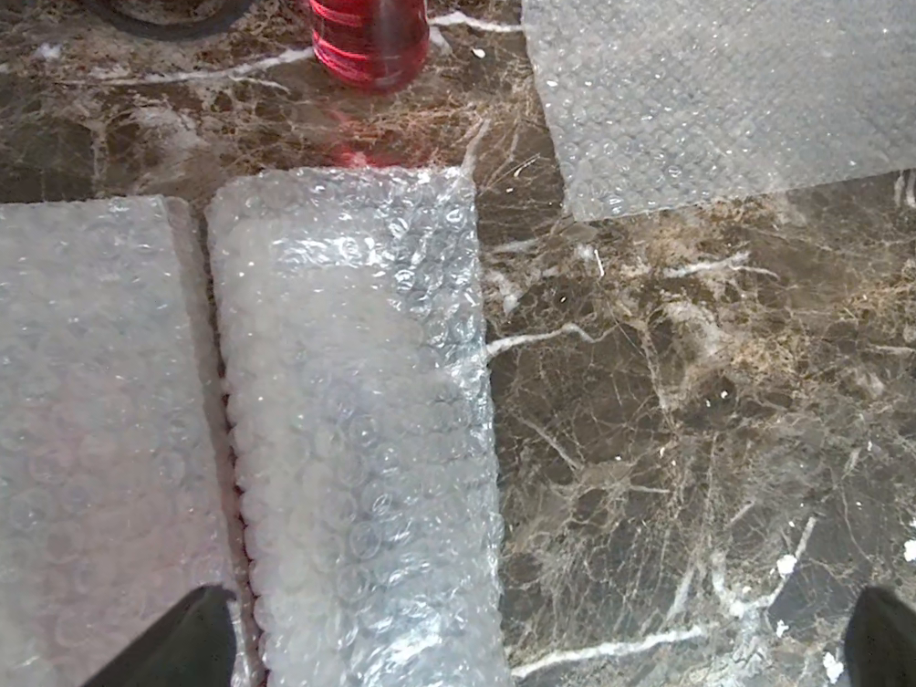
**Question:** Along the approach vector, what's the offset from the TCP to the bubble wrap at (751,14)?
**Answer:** 324 mm.

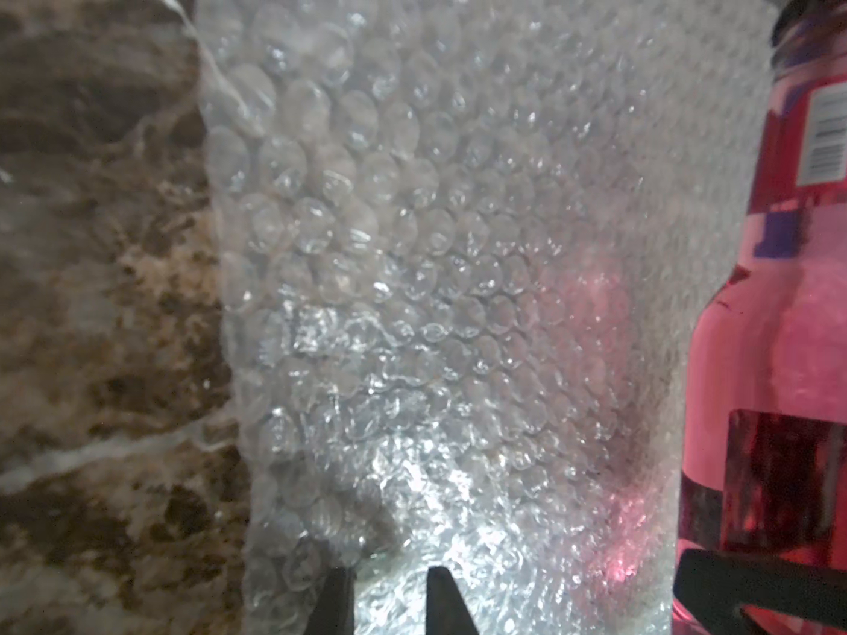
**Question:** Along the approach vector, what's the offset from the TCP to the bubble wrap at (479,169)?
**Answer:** 50 mm.

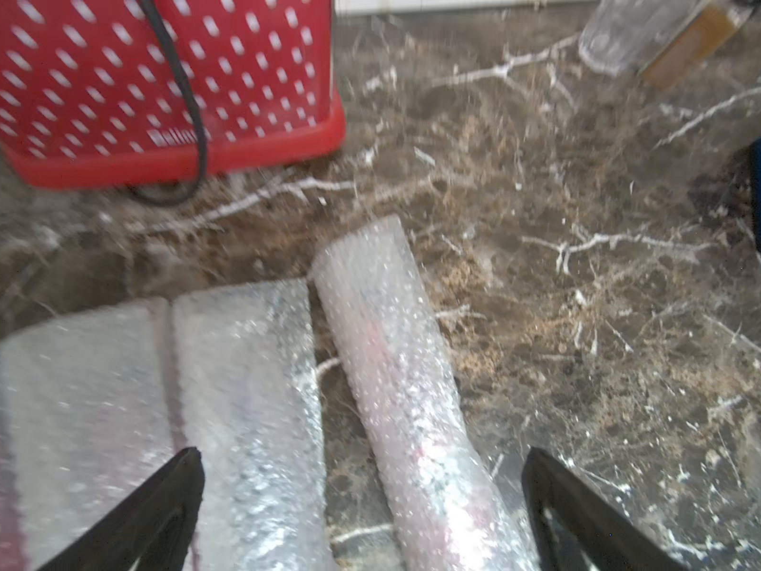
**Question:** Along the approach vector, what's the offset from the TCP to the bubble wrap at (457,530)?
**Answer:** 44 mm.

